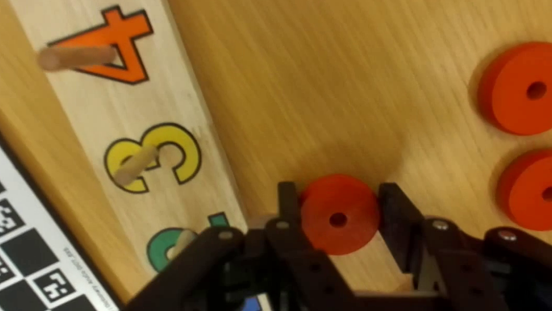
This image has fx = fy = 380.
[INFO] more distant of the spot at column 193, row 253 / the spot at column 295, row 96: The spot at column 295, row 96
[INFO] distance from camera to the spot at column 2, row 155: 16 cm
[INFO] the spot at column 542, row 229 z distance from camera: 17 cm
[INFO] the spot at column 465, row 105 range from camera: 16 cm
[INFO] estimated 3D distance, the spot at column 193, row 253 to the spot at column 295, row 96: 8 cm
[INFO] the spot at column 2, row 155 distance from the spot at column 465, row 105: 20 cm
